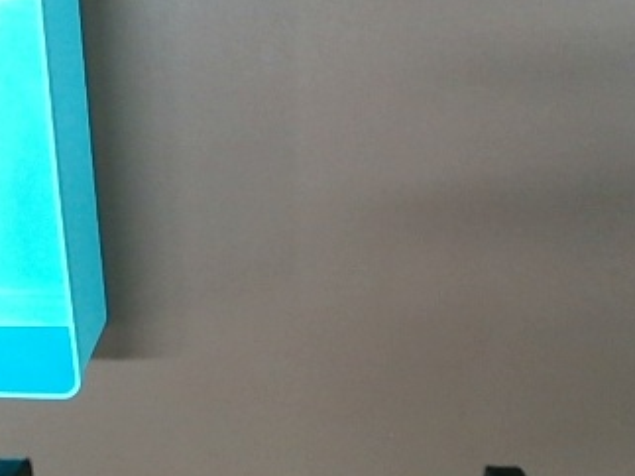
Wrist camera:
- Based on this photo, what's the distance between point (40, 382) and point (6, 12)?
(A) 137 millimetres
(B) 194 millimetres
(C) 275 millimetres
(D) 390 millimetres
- C
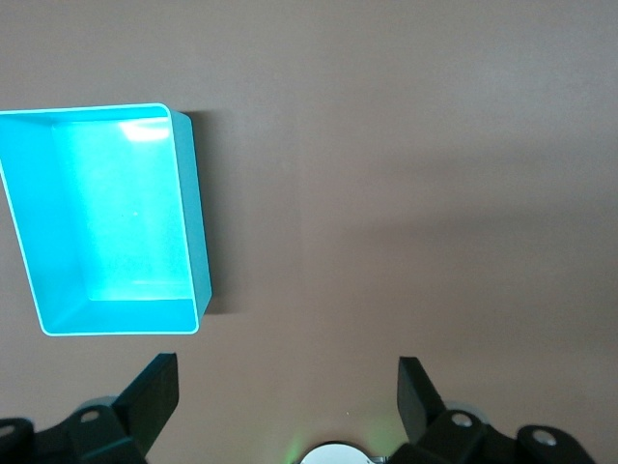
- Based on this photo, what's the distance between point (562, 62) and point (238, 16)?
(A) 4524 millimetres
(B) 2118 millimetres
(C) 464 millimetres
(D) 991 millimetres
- C
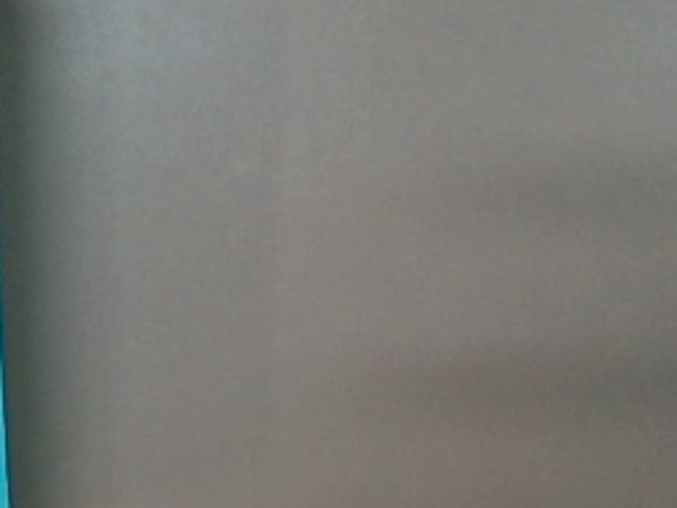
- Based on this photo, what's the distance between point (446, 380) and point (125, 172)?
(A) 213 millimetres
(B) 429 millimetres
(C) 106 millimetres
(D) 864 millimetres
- A
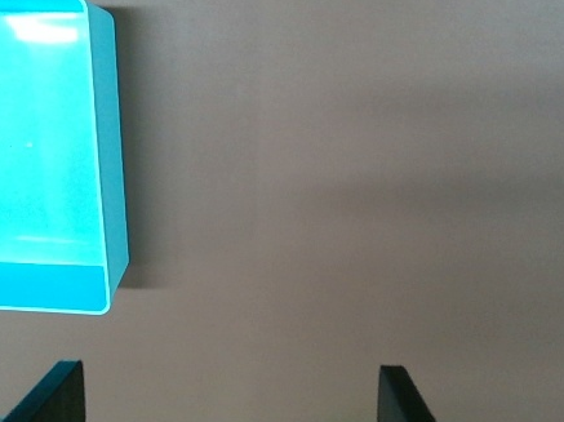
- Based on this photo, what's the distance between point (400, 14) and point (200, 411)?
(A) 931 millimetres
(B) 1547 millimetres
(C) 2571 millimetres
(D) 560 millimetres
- D
